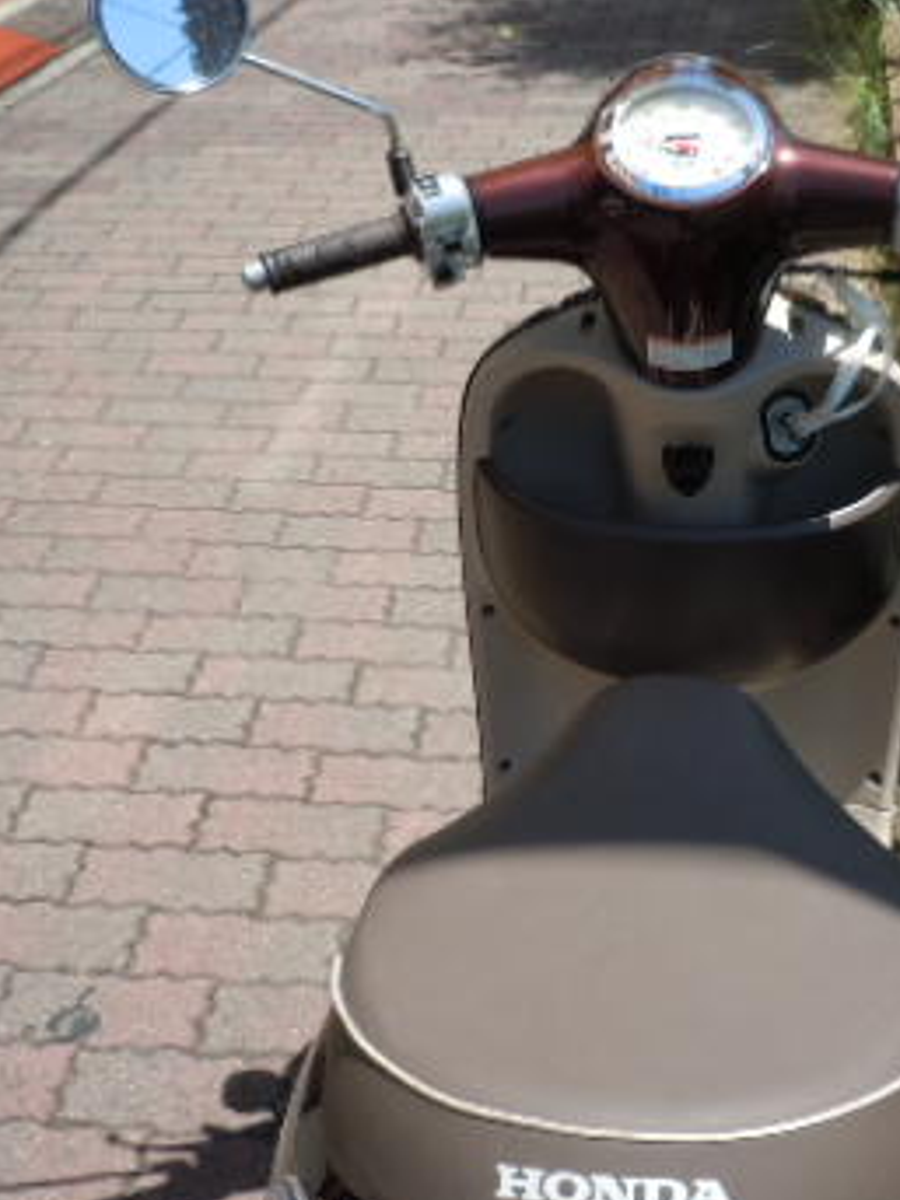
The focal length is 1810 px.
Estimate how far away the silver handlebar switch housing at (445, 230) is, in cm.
136.0
